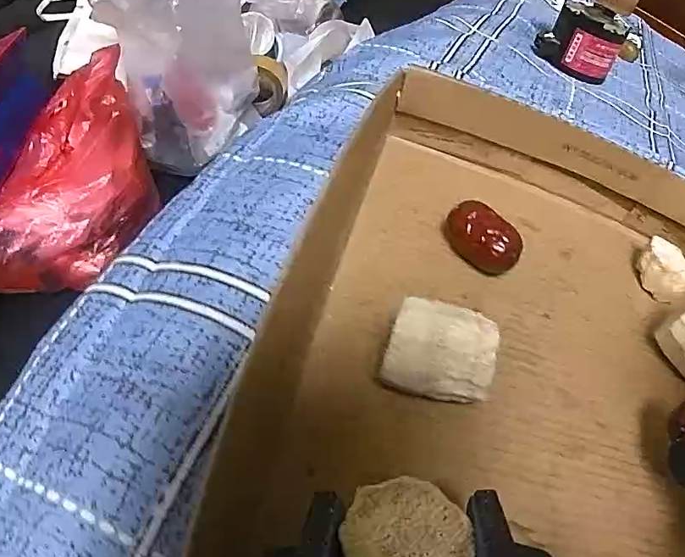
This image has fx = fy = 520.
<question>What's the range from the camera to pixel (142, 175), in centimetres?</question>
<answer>56.4</answer>
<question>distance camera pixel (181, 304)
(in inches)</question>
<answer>6.3</answer>
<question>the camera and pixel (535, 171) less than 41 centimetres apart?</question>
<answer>Yes.</answer>
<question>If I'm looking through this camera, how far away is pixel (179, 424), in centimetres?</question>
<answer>13.3</answer>
